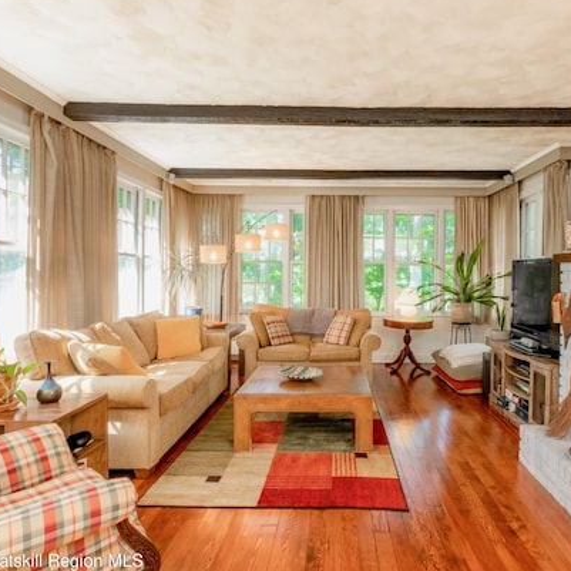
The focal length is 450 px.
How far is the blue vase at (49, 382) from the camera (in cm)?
236.7
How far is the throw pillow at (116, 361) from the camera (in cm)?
297.1
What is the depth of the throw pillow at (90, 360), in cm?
289.8
